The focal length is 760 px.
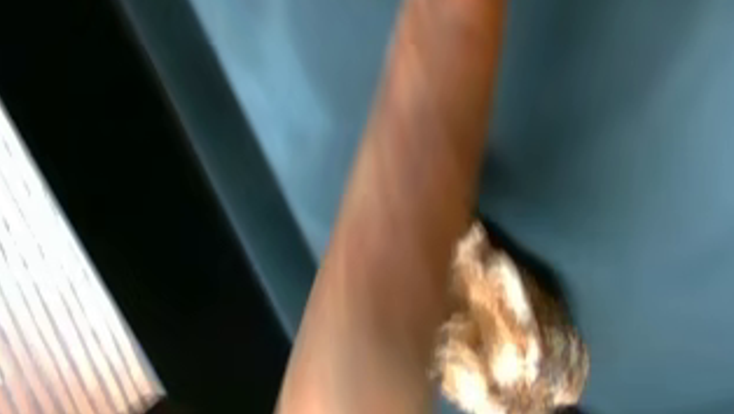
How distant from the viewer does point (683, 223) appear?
166mm

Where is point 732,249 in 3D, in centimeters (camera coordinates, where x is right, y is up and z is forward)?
(8.0, -0.9, 16.5)

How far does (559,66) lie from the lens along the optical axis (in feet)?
0.52

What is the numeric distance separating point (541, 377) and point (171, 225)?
3.69 inches

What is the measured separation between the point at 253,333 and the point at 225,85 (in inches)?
2.53

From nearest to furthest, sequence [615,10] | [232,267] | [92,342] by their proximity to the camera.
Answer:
[615,10], [232,267], [92,342]

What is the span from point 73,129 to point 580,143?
0.11 metres

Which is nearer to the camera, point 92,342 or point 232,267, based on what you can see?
point 232,267

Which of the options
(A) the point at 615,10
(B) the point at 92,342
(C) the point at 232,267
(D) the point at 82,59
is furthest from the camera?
(B) the point at 92,342

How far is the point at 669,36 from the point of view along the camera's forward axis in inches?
5.94

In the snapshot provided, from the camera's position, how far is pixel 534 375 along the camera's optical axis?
0.559 ft

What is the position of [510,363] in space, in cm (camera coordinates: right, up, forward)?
(3.2, -3.4, 17.0)

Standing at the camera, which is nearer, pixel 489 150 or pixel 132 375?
pixel 489 150

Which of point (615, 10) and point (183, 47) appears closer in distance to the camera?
point (615, 10)

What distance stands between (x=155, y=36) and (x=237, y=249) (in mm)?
57

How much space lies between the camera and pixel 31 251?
219 mm

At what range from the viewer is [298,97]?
178 mm

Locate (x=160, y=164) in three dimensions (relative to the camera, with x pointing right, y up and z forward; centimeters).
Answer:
(-5.0, 1.0, 18.4)

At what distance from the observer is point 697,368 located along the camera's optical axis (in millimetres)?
179

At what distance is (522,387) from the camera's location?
6.81 inches

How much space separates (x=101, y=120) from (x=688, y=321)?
0.467ft

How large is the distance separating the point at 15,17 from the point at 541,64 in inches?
4.45

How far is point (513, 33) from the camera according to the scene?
15.9 centimetres
